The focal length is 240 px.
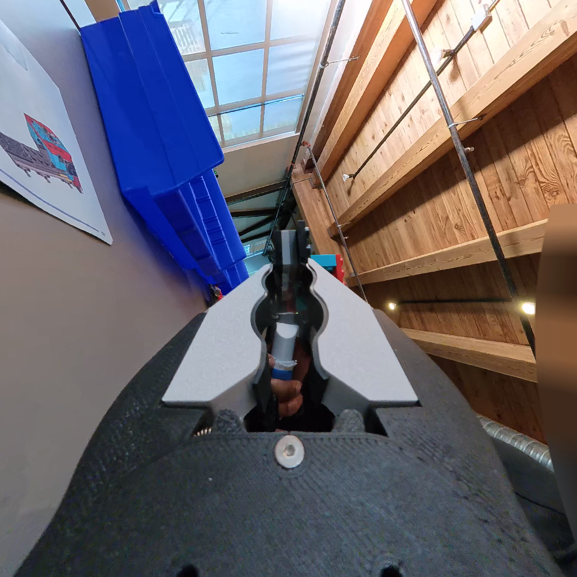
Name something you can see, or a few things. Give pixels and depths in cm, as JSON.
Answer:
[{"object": "model", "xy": [285, 246], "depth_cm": 12.0}]

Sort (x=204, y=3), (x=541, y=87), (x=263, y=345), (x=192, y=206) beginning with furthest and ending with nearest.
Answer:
(x=204, y=3) > (x=541, y=87) > (x=192, y=206) > (x=263, y=345)

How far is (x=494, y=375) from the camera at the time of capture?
3096mm

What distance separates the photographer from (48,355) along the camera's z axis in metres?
0.09

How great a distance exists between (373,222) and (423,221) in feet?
3.70

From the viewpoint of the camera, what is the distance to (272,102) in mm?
3597

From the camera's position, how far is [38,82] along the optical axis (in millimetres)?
158

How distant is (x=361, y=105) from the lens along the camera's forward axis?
3310mm

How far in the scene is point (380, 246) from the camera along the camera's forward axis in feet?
14.32

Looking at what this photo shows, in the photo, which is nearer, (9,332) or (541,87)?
(9,332)

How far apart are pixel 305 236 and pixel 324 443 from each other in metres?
0.09

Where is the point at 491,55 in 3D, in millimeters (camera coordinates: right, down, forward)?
(1677, -1931, 2003)

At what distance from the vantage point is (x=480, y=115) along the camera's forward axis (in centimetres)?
200.6

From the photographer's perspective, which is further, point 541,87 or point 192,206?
point 541,87

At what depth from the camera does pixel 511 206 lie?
2.23 metres

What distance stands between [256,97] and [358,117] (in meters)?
1.50

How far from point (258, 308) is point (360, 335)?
4.0cm

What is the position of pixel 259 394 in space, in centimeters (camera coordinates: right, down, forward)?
(-0.9, 3.2, 7.4)
